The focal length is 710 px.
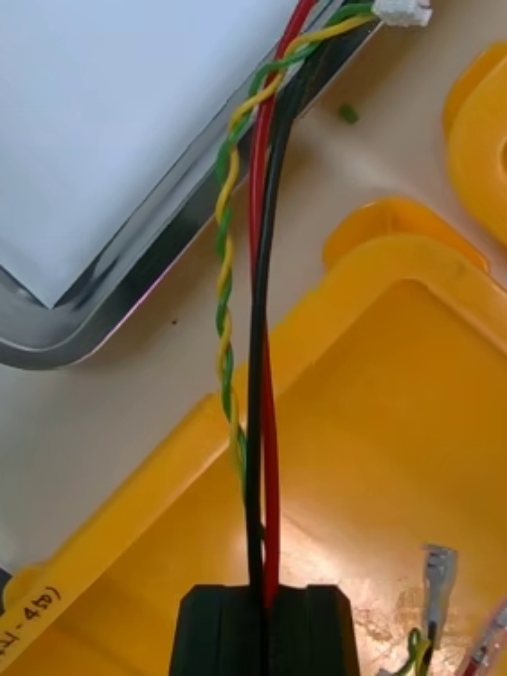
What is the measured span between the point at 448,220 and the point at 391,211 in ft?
0.077

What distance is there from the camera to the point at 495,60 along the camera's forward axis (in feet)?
0.767

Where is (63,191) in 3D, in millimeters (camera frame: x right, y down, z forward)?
(-74, -57, 274)

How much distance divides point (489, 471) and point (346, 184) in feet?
0.462

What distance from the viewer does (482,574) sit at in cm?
33.5

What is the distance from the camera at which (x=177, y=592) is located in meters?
0.363

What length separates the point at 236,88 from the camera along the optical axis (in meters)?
0.247

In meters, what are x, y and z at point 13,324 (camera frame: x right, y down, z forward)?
(-0.094, -0.006, 0.281)

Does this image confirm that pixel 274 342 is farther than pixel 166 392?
No

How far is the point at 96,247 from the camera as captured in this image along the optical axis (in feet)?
0.925

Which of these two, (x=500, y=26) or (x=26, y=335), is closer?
(x=500, y=26)

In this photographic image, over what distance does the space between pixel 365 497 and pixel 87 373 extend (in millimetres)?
135

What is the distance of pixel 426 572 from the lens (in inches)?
13.14

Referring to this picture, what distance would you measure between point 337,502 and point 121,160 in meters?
0.176

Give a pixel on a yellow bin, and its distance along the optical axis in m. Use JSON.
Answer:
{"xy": [444, 443], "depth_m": 0.306}

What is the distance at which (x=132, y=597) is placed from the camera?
0.368 metres

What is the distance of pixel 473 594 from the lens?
34.1 centimetres

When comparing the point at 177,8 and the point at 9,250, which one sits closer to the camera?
the point at 177,8
